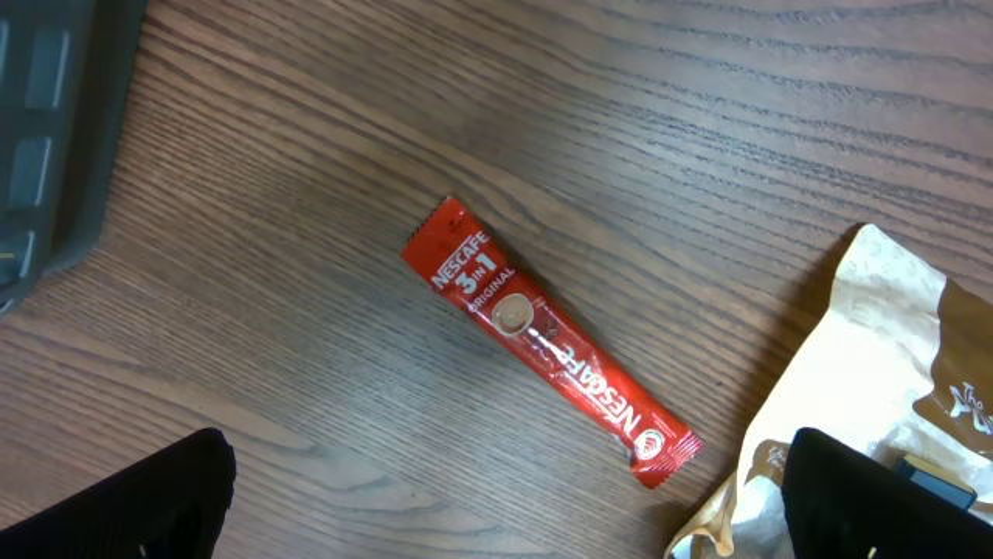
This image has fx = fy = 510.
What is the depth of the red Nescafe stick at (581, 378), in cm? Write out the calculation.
Real size ≈ 15.4 cm
Edge pixels: (425, 224), (674, 469)
Size in the image = √((674 − 425)² + (469 − 224)²) = 349 px
Depth = focal length × real size ÷ size in the image = 510 × 15.4 ÷ 349 = 22.5 cm
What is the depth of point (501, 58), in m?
0.194
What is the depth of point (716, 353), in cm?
21.9
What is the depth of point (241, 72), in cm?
20.4
